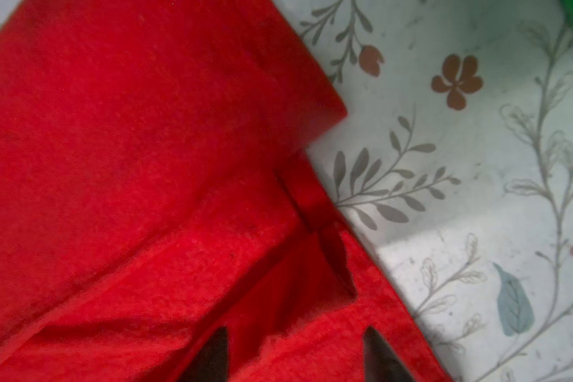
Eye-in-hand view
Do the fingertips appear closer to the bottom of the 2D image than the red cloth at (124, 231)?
Yes
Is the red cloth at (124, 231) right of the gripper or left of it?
Left
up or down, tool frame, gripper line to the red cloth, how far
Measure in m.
Up 0.013 meters
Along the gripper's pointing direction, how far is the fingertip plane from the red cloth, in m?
Around 0.047 meters
